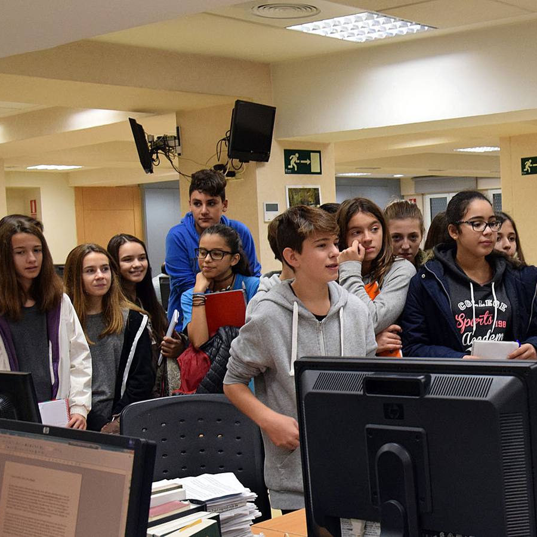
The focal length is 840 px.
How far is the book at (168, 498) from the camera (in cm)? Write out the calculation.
Endpoints: (150, 501), (185, 492)
Physical span: about 8.1 cm
Span in the image = sqrt((185 - 150)^2 + (501 - 492)^2) = 36 px
Depth = focal length * physical span / span in the image = 840 * 8.1 / 36 = 189.0 cm
